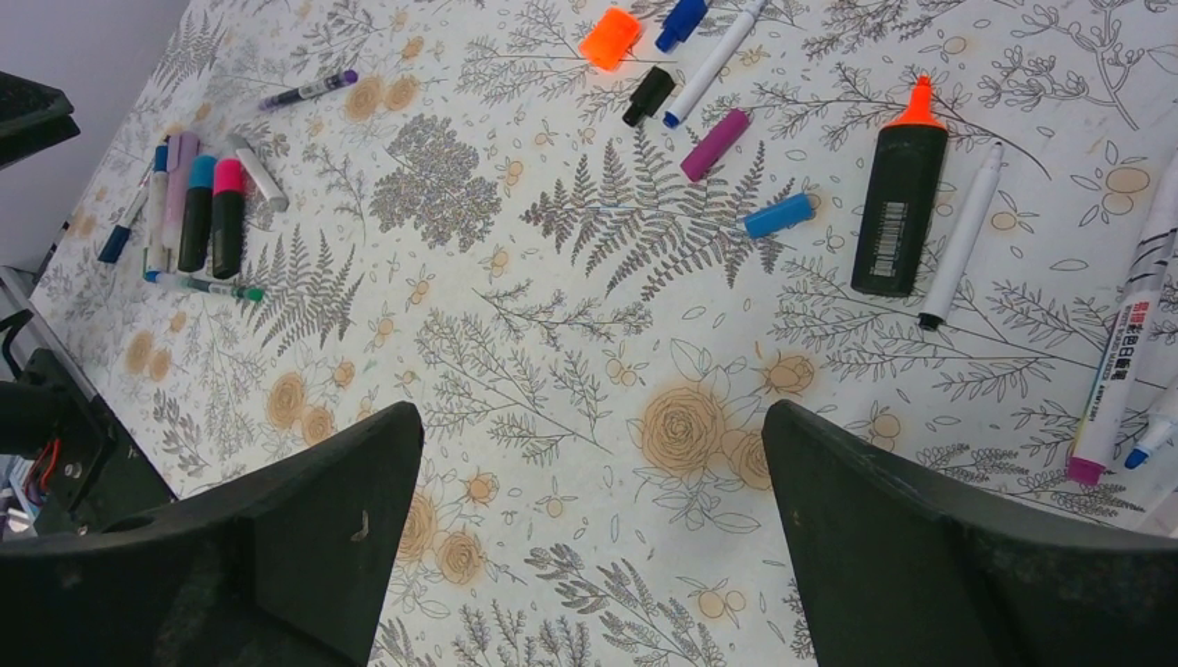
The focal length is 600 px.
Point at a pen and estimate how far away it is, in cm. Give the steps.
Position in the image: (950, 270)
Edges: (926, 330), (1000, 144)
Span in pixels = sqrt((1000 - 926)^2 + (330 - 144)^2) = 200 px
Actual span ≈ 8.6 cm
Distance from the camera = focal length * actual span / span in pixels = 600 * 8.6 / 200 = 25.8 cm
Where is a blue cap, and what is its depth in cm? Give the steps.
Position in the image: (774, 218)
Edges: (747, 231), (811, 203)
Span in pixels = sqrt((811 - 747)^2 + (231 - 203)^2) = 70 px
Actual span ≈ 3.1 cm
Distance from the camera = focal length * actual span / span in pixels = 600 * 3.1 / 70 = 26.6 cm
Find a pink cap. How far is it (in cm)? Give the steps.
Position in the image: (725, 132)
Edges: (687, 174), (744, 114)
Span in pixels = sqrt((744 - 687)^2 + (174 - 114)^2) = 83 px
Actual span ≈ 4.1 cm
Distance from the camera = focal length * actual span / span in pixels = 600 * 4.1 / 83 = 29.6 cm
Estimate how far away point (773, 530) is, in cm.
25.7
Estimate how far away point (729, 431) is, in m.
0.28
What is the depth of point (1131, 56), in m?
0.24
